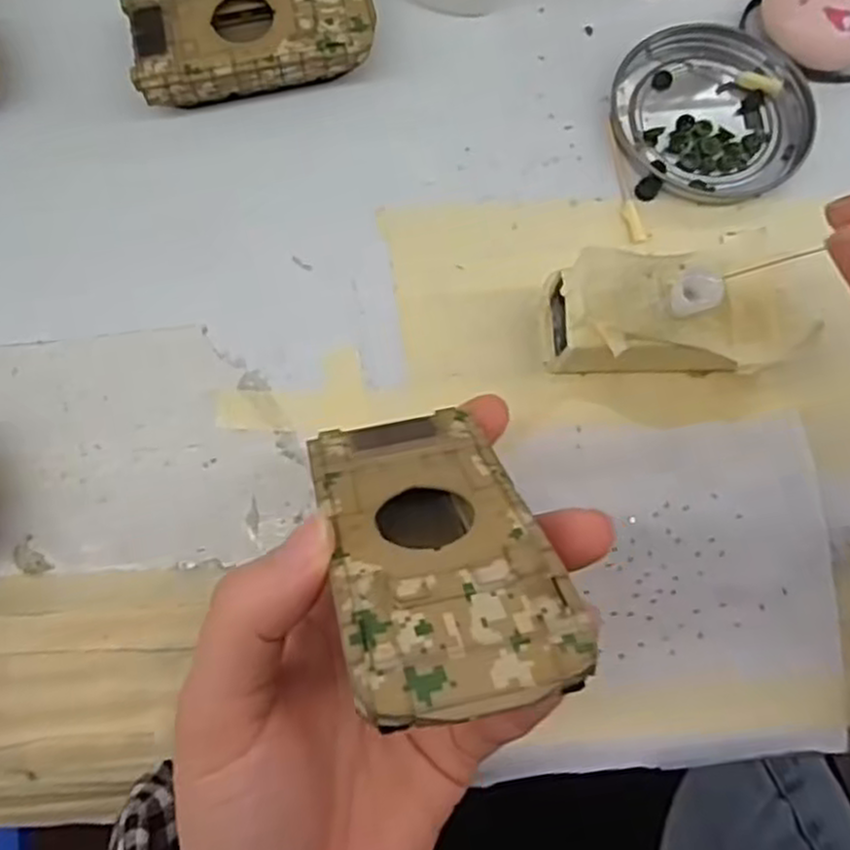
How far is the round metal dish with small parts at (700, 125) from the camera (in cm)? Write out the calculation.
Opposite edges: (609, 114), (816, 114)
Physical span ~ 8.5 cm
Span in pixels = 816 - 609 = 207 px
Focal length ~ 760 px
Distance from the camera = focal length * physical span / span in pixels = 760 * 8.5 / 207 = 31.2 cm
